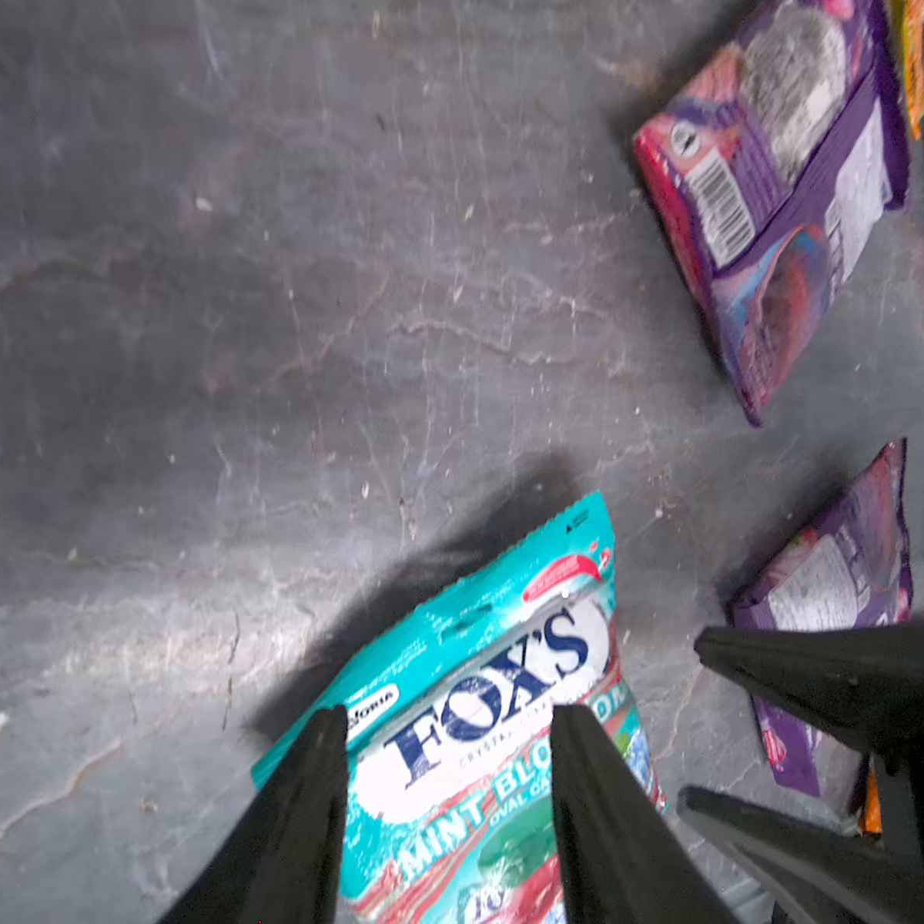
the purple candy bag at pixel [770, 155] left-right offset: right 0.124 m
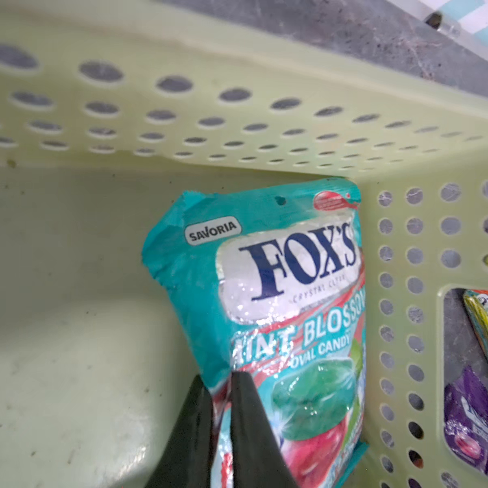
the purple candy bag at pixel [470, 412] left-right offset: right 0.184 m
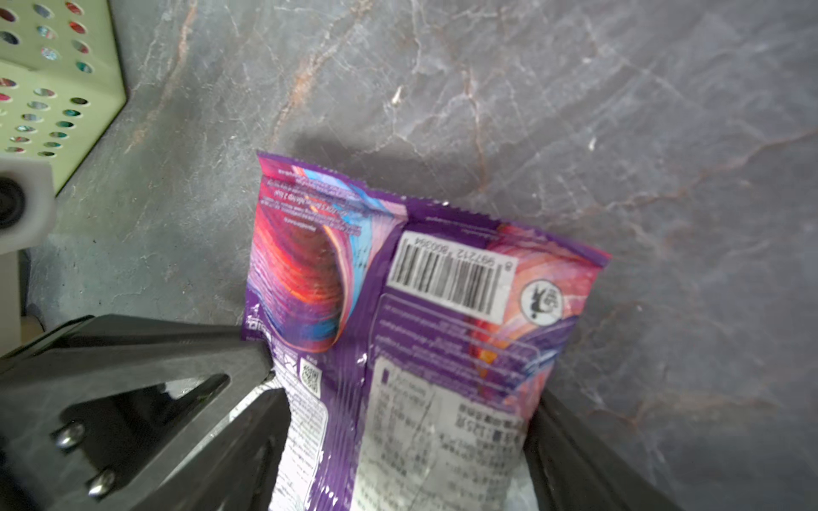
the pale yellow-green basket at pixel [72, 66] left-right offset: left 0.224 m
